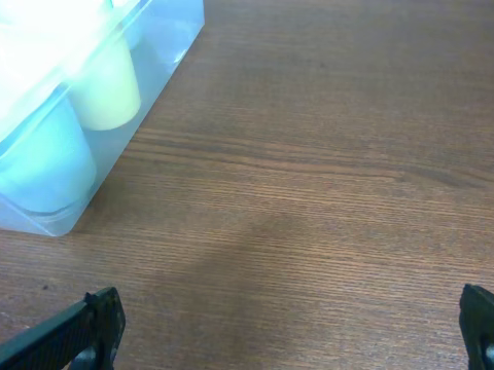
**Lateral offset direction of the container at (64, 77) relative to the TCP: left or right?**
Left.

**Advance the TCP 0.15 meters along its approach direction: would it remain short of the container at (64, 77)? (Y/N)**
N.

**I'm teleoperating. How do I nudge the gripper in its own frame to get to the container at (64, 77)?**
Left: 0.124 meters; up: 0.048 meters; forward: 0.121 meters.

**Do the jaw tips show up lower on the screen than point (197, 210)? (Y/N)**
Y.

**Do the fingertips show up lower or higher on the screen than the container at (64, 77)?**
Lower.

